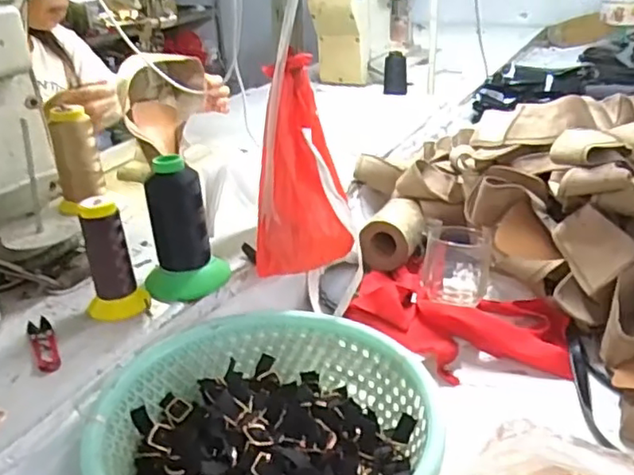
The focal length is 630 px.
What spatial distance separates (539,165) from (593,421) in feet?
1.020

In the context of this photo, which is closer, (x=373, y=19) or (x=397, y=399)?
(x=397, y=399)

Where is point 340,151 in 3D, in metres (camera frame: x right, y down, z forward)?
(0.040, -0.146, 1.068)

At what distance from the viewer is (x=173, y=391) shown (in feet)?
1.932

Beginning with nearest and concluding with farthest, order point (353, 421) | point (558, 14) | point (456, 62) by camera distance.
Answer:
point (353, 421) → point (456, 62) → point (558, 14)

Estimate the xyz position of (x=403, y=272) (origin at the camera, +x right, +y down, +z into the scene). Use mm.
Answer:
(109, 43, 793)

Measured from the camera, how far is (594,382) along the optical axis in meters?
0.660

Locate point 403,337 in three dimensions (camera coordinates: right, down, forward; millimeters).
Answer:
(98, 113, 713)

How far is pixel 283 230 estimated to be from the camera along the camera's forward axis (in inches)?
26.13

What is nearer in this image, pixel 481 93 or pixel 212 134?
pixel 212 134

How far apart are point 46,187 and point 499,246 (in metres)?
0.545

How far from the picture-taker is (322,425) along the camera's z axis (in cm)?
50.0

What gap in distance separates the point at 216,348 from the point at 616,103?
0.628 metres

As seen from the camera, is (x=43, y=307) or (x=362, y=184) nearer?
(x=43, y=307)

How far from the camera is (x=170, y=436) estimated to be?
516 mm

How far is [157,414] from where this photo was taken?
568 millimetres

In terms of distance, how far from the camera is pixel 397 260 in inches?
31.60

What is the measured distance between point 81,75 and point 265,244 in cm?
82.0

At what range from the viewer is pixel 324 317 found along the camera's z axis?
2.015 ft

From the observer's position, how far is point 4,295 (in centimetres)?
68.2

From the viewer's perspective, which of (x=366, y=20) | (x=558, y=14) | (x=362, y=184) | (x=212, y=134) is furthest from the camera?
(x=558, y=14)

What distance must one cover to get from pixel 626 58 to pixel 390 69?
0.580 m

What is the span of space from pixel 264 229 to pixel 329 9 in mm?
967
